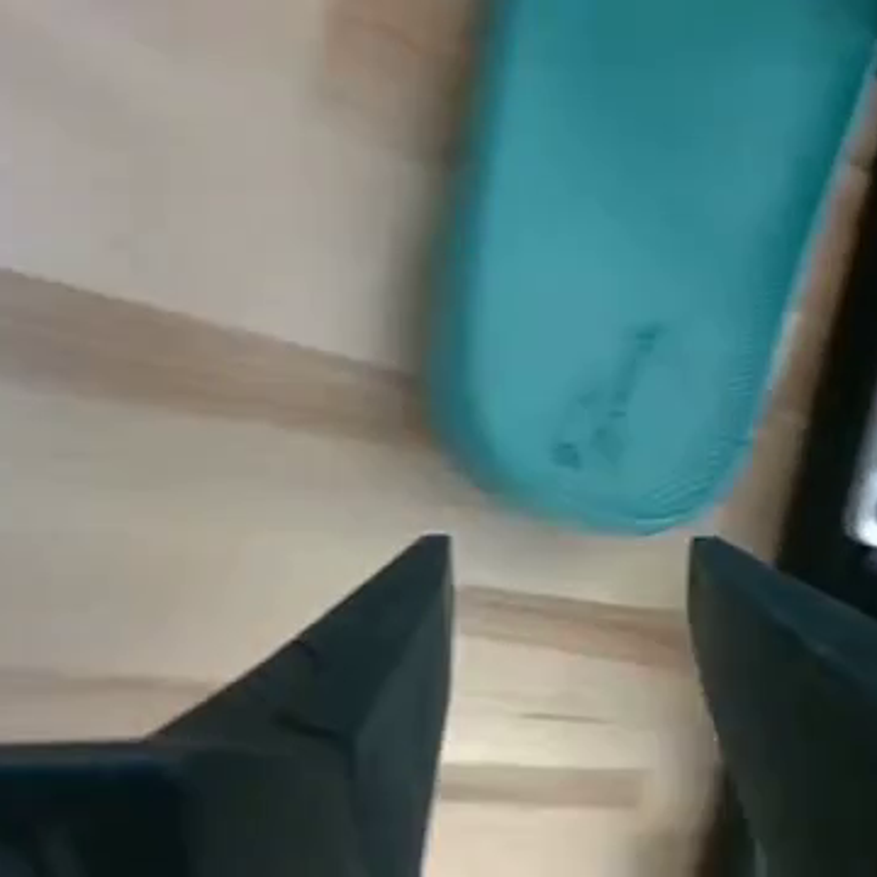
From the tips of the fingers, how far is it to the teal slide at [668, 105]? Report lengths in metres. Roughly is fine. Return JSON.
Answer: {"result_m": 0.12}
